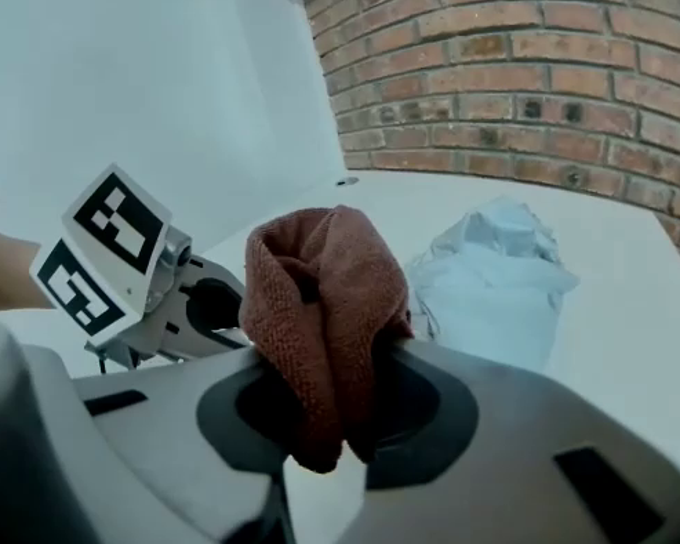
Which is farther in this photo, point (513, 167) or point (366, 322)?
point (513, 167)

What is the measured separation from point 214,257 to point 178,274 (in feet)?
0.949

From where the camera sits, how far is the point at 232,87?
341 mm

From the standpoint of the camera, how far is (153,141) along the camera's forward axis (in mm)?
306

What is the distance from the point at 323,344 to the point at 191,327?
122 millimetres

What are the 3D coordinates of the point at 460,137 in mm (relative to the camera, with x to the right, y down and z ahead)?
(266, -283, 358)

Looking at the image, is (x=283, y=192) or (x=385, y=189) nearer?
(x=385, y=189)

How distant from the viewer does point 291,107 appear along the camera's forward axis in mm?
450

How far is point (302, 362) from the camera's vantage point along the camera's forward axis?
3.10 inches

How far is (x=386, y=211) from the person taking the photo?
14.77 inches

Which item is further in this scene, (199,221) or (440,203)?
(199,221)

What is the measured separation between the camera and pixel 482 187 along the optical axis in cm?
35.7

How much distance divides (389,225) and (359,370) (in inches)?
11.40

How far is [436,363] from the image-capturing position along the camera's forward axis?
2.98 inches

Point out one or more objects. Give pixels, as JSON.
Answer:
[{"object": "brick wall", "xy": [545, 54]}, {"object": "canopy", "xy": [490, 280]}, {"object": "bunched red-brown cloth", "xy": [317, 303]}]

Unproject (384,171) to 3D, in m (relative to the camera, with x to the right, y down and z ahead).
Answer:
(0.127, -0.281, 0.542)

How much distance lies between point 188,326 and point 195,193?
1.328ft

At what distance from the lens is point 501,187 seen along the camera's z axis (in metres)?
0.341
